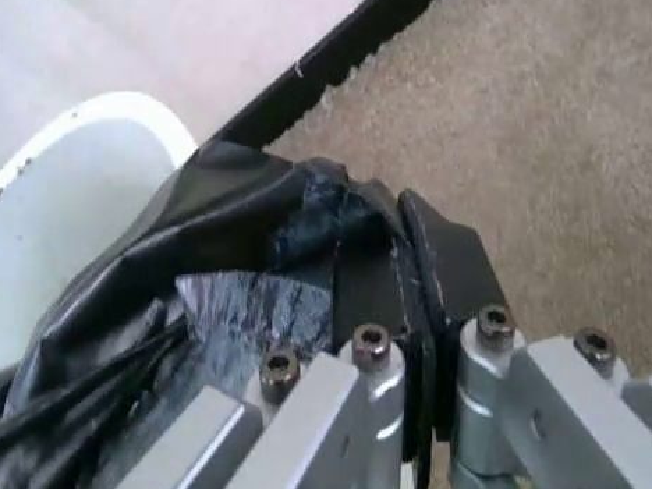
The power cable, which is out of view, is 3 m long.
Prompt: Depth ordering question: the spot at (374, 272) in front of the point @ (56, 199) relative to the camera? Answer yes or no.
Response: yes

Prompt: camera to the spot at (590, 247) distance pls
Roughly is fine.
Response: 35 cm

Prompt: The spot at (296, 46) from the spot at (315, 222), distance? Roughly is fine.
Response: 42 cm

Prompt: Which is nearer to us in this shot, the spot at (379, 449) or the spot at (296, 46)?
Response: the spot at (379, 449)

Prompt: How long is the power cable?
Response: The power cable is 3 m long.

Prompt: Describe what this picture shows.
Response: A gripper with grey metal arms and black fingers is next to crumpled, shiny black plastic, with a pale rounded object on the left and a beige speckled surface on the right.

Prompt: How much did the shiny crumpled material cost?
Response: Can't tell from the photo.

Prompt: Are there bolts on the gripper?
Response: Yes, there are bolts on top of the gripper's metal parts.

